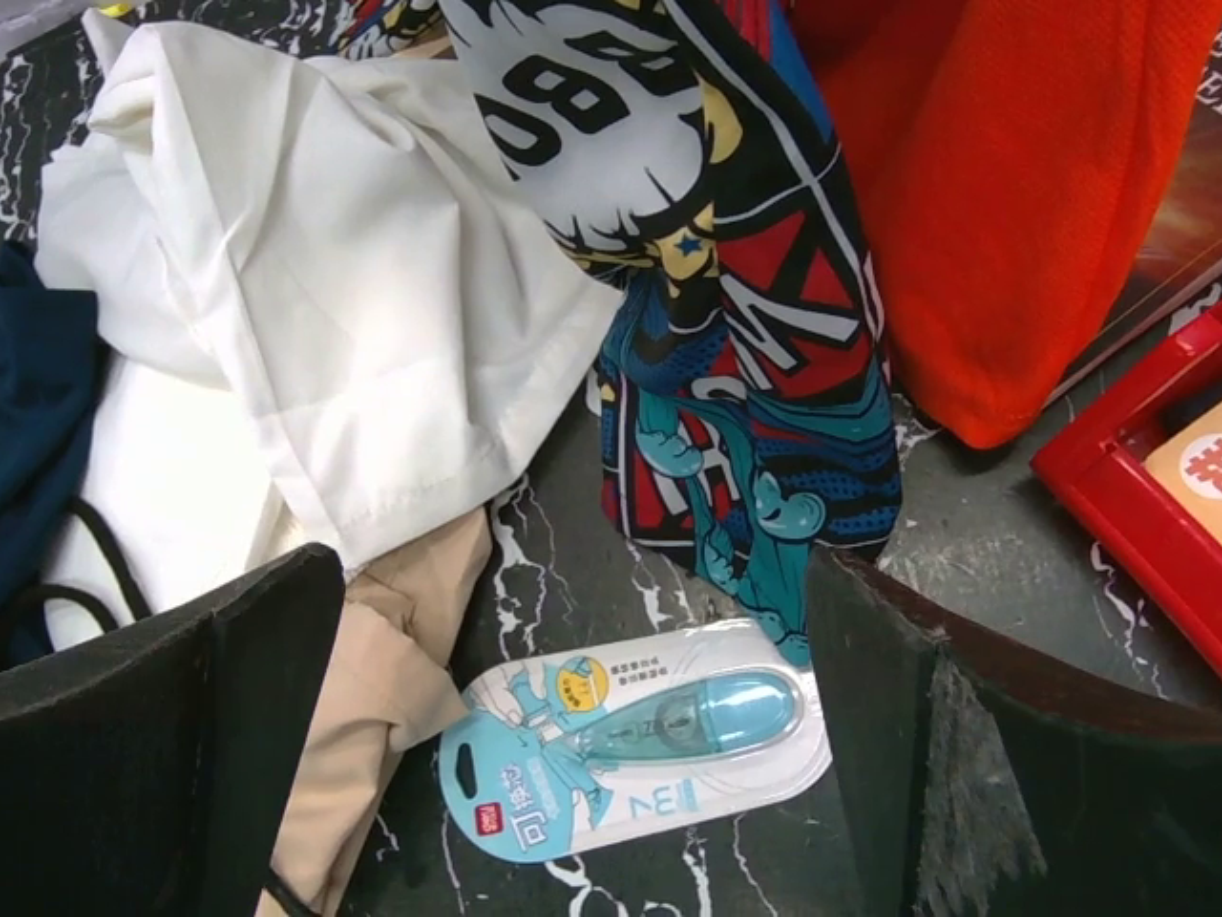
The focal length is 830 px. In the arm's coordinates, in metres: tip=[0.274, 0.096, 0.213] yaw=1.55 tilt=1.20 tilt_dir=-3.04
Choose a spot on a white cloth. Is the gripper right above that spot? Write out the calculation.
White cloth: at (325, 268)
Where the gripper would land: (735, 654)
Gap right in the image ≈ -0.147 m
Gap up in the image ≈ 0.153 m
Image right, in the arm's axes = (cos(yaw), sin(yaw)) = (cos(1.55), sin(1.55)) = (0.021, 1.000)
Image up, in the arm's axes = (-sin(yaw), cos(yaw)) = (-1.000, 0.021)
Move = gap right × image right + gap up × image up = -0.147 × (0.021, 1.000) + 0.153 × (-1.000, 0.021) = (-0.156, -0.144) m
New position = tip + move = (0.274, 0.096) + (-0.156, -0.144) = (0.118, -0.048) m
Distance to move = √((-0.156)² + (-0.144)²) = 0.212 m
Lined up (within 0.02 m)? 0.212 ≥ 0.02, so no
